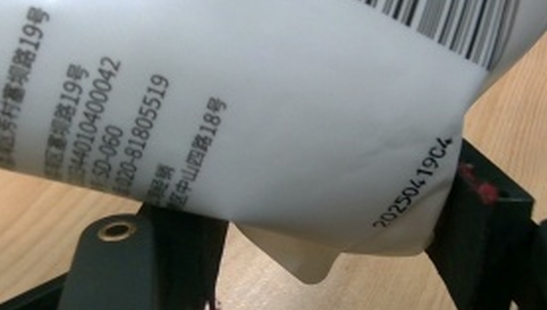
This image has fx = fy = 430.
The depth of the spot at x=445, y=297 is sixteen centimetres.
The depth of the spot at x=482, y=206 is seven centimetres.
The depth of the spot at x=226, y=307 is sixteen centimetres.
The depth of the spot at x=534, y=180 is twenty centimetres.
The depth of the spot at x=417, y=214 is seven centimetres.
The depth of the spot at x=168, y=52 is five centimetres.
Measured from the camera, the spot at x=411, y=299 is sixteen centimetres away.
